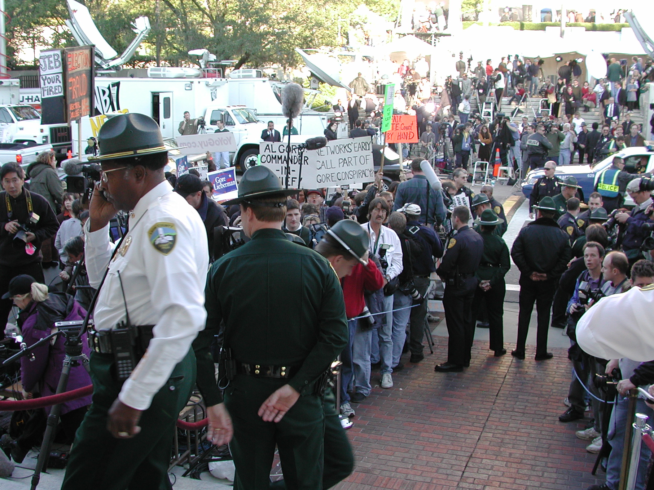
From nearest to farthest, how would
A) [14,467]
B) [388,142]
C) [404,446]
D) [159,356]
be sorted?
[159,356]
[14,467]
[404,446]
[388,142]

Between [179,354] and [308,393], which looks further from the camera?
[308,393]

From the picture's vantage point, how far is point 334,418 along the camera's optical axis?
3.48 meters

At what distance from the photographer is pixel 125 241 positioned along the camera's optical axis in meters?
2.86

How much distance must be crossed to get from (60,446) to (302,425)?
3030 millimetres

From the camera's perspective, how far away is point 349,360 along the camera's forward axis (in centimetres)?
651

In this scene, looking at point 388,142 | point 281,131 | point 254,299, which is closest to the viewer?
point 254,299

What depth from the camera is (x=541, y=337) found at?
7.87m

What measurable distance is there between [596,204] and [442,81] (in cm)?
2840

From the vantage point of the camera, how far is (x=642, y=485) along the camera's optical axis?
15.5 ft

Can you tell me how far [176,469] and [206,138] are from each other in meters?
8.37

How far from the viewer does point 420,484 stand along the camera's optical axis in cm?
507

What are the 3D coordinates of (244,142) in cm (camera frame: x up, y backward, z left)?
(314, -2086, 254)

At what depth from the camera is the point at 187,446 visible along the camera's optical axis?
5189mm

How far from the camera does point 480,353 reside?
8276mm

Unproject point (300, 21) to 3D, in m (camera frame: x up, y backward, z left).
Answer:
(11.71, -35.73, 1.40)

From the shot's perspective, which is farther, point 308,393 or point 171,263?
point 308,393

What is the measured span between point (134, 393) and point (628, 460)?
10.5ft

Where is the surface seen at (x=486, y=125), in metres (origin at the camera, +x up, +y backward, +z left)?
(4.01, -22.94, -5.31)

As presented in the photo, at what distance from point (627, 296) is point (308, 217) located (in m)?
5.27

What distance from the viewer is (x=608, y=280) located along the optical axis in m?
5.82

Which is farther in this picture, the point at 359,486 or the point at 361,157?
the point at 361,157

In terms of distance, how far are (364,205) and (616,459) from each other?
17.6ft
